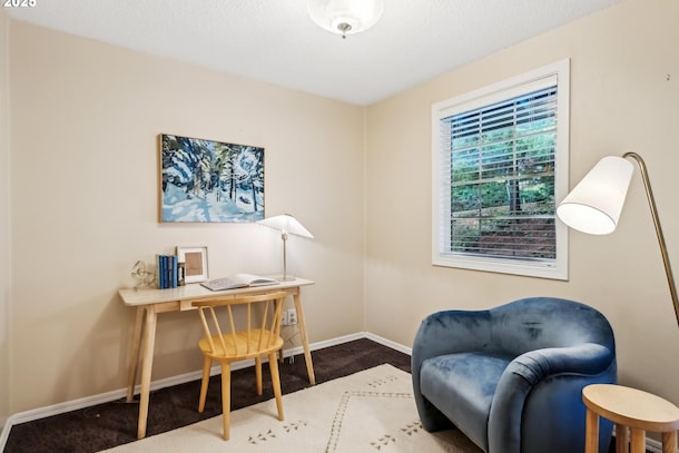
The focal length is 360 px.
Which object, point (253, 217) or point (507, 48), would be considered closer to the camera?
point (507, 48)

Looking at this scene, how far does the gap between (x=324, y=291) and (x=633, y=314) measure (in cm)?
233

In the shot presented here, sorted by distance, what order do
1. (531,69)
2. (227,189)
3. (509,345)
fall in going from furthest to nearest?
(227,189)
(531,69)
(509,345)

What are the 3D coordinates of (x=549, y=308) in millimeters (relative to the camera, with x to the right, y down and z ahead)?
(1137, 447, 1955)

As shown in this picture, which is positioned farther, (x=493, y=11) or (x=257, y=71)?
(x=257, y=71)

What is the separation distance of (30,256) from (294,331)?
1.92 m

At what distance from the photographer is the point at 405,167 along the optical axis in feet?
10.9

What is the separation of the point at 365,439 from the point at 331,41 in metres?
2.44

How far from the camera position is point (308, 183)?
340 cm

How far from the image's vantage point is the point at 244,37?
93.6 inches

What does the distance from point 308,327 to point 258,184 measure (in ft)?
4.56

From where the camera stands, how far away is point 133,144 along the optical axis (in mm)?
2538

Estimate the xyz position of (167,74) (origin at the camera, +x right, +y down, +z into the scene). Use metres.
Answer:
(-1.26, -1.11, 2.67)

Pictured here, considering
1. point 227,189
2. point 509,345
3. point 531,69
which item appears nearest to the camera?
point 509,345

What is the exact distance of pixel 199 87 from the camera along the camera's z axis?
2.80m

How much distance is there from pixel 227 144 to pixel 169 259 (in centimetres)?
102

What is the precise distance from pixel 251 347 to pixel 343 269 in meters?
1.61

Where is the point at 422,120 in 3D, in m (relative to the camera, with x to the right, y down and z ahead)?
(0.73, -0.92, 3.18)

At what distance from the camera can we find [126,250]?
251cm

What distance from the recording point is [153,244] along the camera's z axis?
8.56ft

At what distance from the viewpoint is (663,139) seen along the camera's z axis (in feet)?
6.08

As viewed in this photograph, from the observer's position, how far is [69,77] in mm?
2330

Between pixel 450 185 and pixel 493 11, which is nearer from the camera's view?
pixel 493 11
